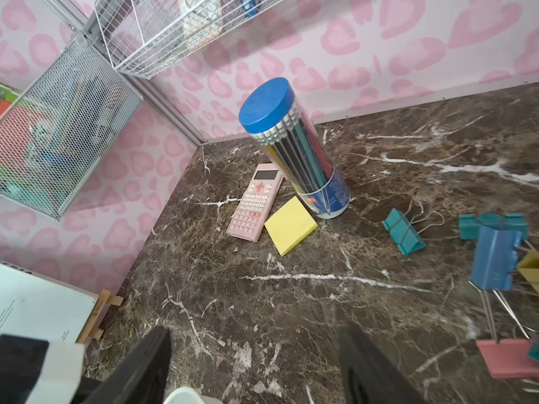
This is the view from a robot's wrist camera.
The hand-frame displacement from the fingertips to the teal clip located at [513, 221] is 26.5 cm to the right, 4.3 cm down and 15.3 cm forward.
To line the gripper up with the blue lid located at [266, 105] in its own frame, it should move 1.5 cm to the right and 5.3 cm up.
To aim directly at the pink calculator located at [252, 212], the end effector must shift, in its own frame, down.
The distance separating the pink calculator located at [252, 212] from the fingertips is 38.6 cm.
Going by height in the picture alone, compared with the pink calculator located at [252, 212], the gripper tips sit lower.
